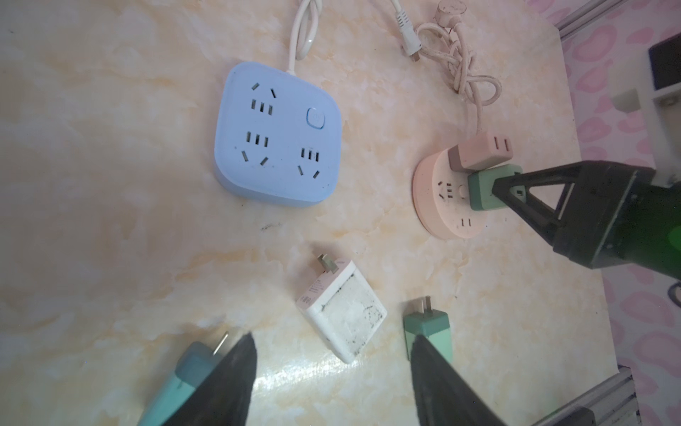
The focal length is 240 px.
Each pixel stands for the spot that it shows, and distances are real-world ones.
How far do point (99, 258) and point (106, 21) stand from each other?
0.158 metres

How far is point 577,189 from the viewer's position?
15.6 cm

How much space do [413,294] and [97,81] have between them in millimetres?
315

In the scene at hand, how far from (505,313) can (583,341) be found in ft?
0.731

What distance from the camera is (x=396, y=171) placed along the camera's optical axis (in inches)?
10.69

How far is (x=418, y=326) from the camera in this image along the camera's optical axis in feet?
0.754

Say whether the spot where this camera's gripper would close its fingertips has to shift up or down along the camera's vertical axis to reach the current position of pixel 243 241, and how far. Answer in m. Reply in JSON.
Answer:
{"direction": "up", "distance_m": 0.029}

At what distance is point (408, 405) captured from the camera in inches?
9.30

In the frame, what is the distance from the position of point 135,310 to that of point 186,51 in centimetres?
18.5

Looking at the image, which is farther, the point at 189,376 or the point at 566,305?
the point at 566,305

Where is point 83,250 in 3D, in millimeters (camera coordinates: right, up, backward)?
(-155, -22, -148)

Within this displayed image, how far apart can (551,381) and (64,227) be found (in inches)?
22.49

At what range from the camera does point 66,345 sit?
139mm

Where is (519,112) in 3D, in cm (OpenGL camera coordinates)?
(33.0, 16.7, -42.0)

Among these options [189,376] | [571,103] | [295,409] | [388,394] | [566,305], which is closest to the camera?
[189,376]

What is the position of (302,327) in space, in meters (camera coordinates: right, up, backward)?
(-0.026, -0.091, -0.200)

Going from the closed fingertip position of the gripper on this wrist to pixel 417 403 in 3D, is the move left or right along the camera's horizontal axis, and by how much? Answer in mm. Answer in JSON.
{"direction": "right", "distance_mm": 31}

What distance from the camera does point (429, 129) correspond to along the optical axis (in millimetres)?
307

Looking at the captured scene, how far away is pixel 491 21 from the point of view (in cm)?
42.4

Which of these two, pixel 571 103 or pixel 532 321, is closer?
pixel 532 321

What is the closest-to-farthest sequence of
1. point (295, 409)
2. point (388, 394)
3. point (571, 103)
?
1. point (295, 409)
2. point (388, 394)
3. point (571, 103)

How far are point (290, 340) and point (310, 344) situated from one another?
1.8 cm

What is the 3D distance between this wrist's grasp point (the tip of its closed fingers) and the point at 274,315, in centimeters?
11.1

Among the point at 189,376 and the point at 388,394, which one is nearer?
the point at 189,376

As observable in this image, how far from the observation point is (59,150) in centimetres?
15.0

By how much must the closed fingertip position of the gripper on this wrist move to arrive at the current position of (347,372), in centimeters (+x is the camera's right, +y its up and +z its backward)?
(1.3, -8.3, -11.7)

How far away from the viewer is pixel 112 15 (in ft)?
0.566
